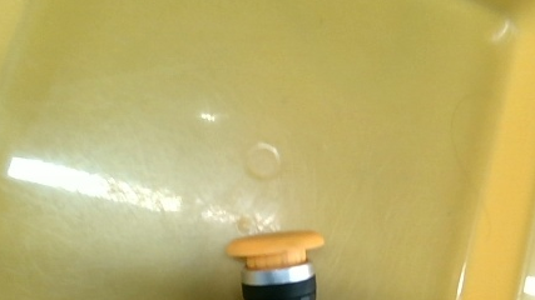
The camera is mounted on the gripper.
Prompt: What does the yellow-capped button measure lengthwise?
a: 0.022 m
b: 0.036 m
Response: b: 0.036 m

Prompt: depth of the yellow-capped button
a: 0.187 m
b: 0.292 m
Response: a: 0.187 m

Prompt: how far the yellow tray at (149, 88) from the yellow-capped button at (283, 249)
a: 0.090 m
b: 0.180 m
Response: a: 0.090 m

